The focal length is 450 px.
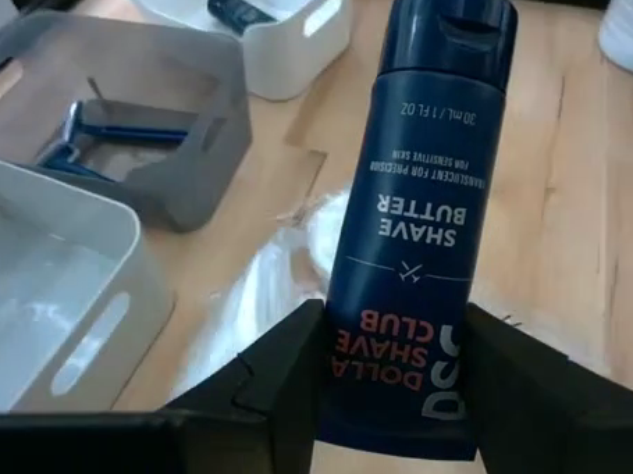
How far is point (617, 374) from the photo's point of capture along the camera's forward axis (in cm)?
26.0

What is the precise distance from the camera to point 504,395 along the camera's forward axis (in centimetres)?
7.4

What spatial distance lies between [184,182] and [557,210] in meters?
0.27

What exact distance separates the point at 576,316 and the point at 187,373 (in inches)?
10.00

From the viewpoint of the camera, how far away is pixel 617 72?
0.41m

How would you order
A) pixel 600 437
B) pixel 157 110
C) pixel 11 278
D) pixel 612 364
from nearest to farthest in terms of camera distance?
pixel 600 437 → pixel 612 364 → pixel 11 278 → pixel 157 110

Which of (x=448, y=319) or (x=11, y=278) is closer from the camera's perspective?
(x=448, y=319)

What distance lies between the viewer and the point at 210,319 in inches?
12.03

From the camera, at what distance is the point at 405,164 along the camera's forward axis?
91mm

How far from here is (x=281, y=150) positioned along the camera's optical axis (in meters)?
0.39

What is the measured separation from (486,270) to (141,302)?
0.735ft

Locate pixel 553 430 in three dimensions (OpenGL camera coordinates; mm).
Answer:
(33, -27, -60)

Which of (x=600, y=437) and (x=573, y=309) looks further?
(x=573, y=309)

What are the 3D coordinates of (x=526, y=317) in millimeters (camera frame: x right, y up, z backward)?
(138, -53, -285)

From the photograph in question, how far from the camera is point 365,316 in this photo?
0.310ft

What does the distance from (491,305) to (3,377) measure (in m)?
0.32

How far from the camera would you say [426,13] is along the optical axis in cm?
9.2

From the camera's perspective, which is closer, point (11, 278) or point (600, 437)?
point (600, 437)

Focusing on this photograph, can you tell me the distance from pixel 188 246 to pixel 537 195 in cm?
26.9

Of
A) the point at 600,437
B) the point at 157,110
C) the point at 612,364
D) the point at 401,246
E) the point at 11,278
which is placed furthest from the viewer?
the point at 157,110

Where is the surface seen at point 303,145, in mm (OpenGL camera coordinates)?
(-10, 79, -389)

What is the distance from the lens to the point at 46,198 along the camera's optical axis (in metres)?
0.30

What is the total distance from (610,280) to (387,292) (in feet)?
0.91
